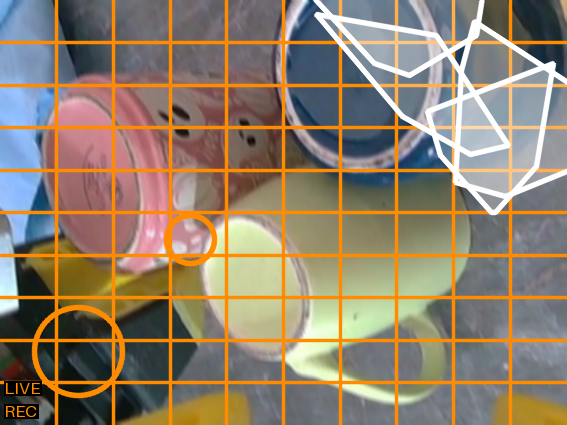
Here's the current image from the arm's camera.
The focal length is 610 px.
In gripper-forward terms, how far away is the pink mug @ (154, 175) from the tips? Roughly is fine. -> 14cm
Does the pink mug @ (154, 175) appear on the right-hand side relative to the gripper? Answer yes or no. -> no
